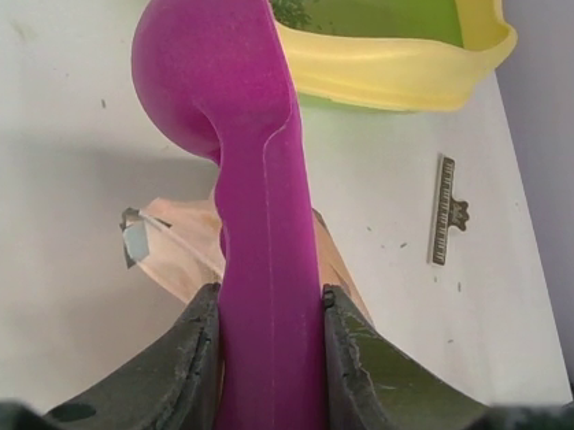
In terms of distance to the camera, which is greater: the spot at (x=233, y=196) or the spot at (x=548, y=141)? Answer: spot at (x=548, y=141)
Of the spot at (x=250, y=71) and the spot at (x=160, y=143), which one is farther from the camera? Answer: spot at (x=160, y=143)
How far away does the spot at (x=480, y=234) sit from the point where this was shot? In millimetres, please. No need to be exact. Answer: 766
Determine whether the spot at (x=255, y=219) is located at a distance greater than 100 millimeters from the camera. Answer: Yes
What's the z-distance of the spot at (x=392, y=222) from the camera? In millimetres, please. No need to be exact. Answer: 661
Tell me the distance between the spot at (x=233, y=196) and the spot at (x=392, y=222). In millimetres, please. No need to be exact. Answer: 535
